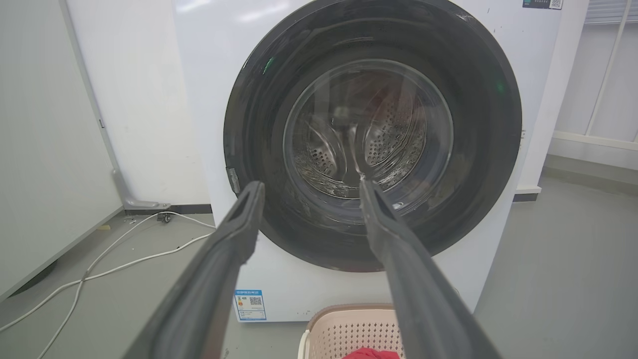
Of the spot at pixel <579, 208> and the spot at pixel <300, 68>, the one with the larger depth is the spot at pixel <579, 208>.
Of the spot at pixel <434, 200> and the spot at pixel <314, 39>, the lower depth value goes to the spot at pixel <314, 39>.
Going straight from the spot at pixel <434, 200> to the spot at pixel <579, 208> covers one hundred seventeen centimetres.
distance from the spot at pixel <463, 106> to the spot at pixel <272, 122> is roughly thirty-one centimetres
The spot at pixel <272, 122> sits forty-two centimetres from the camera.
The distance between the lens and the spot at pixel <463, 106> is thirty-nine centimetres.
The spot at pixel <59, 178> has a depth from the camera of eighty-four centimetres.
